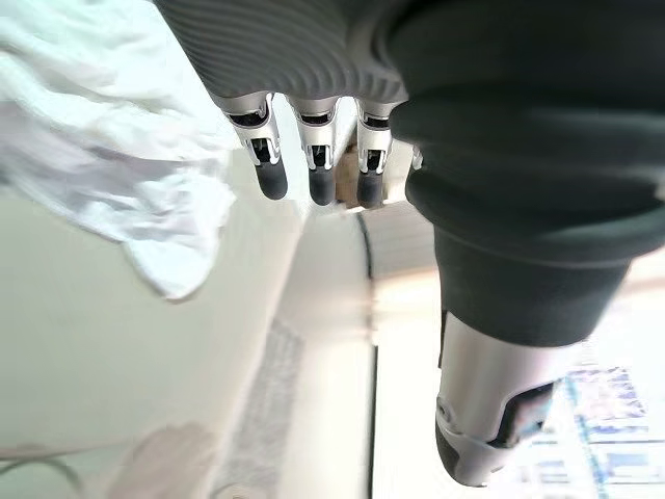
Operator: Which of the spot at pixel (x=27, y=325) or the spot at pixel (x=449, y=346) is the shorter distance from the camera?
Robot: The spot at pixel (x=449, y=346)
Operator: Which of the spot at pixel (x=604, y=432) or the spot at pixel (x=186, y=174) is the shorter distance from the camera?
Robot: The spot at pixel (x=186, y=174)
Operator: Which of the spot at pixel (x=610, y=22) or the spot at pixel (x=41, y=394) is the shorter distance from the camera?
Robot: The spot at pixel (x=610, y=22)
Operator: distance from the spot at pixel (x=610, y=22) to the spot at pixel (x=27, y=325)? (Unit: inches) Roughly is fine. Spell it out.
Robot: Fourteen inches
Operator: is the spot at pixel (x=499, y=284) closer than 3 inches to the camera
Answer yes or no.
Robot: Yes
